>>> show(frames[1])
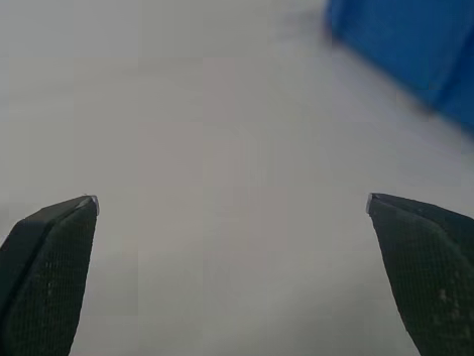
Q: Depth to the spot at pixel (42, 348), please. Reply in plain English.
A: Approximately 6.5 centimetres.
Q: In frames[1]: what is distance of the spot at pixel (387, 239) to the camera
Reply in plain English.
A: Approximately 9.6 centimetres.
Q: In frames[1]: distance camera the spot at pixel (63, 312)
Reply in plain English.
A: Around 7.5 centimetres.
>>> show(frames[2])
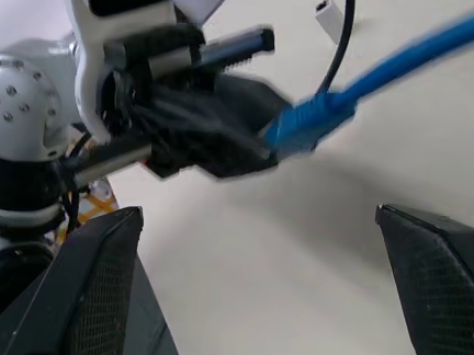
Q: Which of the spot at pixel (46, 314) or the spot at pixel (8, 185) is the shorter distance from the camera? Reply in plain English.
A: That would be the spot at pixel (46, 314).
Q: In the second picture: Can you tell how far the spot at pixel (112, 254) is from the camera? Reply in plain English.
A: Estimated at 7.7 centimetres.
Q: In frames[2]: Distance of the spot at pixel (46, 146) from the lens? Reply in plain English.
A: That's 26.9 centimetres.
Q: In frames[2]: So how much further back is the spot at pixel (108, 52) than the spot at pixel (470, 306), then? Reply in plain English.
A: The spot at pixel (108, 52) sits 10.8 centimetres further back.
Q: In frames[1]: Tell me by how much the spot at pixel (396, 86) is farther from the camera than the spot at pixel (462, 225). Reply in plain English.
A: Approximately 16.8 centimetres.
